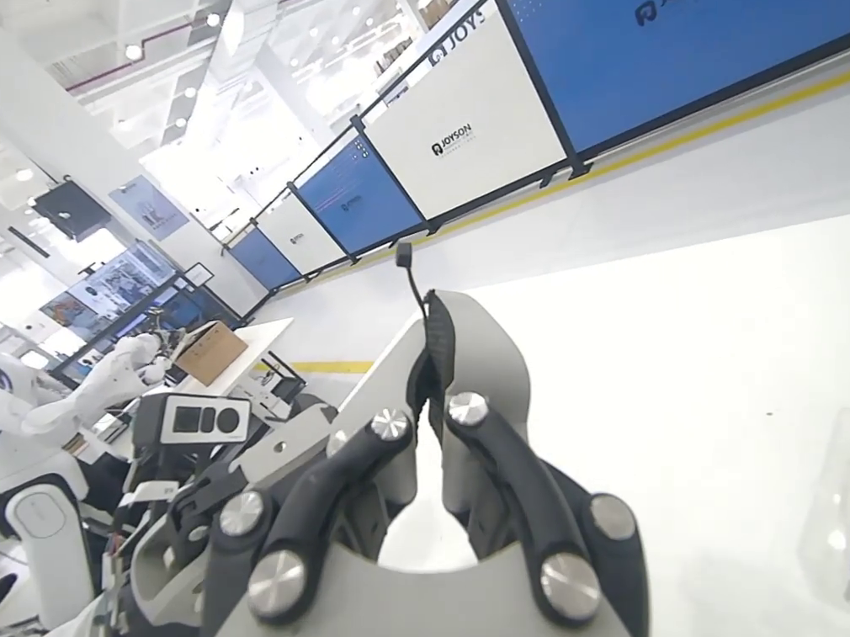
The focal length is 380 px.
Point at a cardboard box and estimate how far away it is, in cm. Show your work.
Pixel: (213, 346)
Edge pixels: (186, 372), (229, 329)
Apparent size = √((229 - 186)² + (372 - 329)²) = 61 px
Real size ≈ 23.0 cm
Distance from the camera = focal length · real size / apparent size = 380 · 23.0 / 61 = 143.3 cm
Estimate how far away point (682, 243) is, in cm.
141.6
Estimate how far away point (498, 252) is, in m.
2.235
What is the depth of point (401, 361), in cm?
10.9
